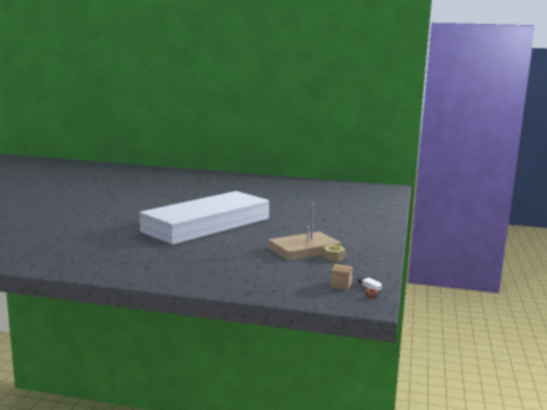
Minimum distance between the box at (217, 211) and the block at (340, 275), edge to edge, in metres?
around 0.296 m
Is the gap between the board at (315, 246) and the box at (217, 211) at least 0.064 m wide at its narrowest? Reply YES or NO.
YES
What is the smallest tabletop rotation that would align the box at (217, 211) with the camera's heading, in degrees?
around 43°
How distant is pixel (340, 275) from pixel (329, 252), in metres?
around 0.115 m
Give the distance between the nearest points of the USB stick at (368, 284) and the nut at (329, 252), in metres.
around 0.088 m
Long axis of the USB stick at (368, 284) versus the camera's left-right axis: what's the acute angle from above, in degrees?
around 53°
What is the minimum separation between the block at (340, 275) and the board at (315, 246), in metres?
around 0.106 m
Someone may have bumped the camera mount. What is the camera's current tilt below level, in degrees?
around 15°
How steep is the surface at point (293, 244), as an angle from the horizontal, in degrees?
around 1°
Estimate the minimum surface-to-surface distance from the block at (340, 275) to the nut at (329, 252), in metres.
around 0.084 m
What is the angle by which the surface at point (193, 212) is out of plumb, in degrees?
around 89°
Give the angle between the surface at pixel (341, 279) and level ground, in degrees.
around 90°
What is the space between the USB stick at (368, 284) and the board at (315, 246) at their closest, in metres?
around 0.127 m
